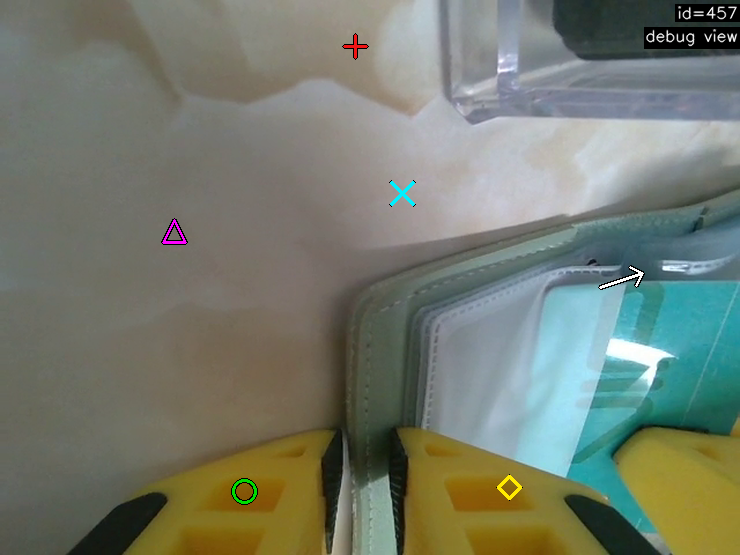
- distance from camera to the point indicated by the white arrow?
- approx. 11 centimeters
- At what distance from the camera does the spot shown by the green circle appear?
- approx. 7 centimeters
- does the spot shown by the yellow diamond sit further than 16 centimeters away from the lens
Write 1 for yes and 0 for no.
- 0
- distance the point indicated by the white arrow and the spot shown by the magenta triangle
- approx. 10 centimeters
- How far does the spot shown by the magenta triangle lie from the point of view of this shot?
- approx. 6 centimeters
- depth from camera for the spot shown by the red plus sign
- approx. 6 centimeters
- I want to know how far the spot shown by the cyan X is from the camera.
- approx. 8 centimeters
